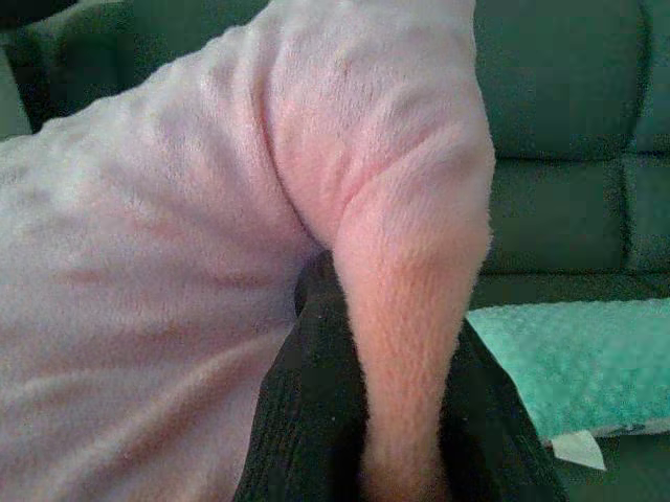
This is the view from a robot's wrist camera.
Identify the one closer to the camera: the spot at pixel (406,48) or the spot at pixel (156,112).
The spot at pixel (406,48), I think.

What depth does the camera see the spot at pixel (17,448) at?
Depth: 7.8 cm.

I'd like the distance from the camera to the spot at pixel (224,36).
Its depth is about 12.2 cm.

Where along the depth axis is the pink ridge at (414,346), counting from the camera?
It's about 5.7 cm away.

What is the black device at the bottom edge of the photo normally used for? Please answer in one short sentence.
It is normally used for grasping and holding objects.

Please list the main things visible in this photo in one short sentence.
The photo shows a soft pink fabric, black gripper parts, a textured mint-green item with a small white tag, and a dark green padded surface.

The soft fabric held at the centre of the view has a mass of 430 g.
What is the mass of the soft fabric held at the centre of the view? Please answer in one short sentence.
The mass of the soft fabric is 430 g.

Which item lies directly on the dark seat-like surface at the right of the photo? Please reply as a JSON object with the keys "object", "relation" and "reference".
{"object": "textured mint-green item", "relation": "on", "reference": "dark seat-like surface"}

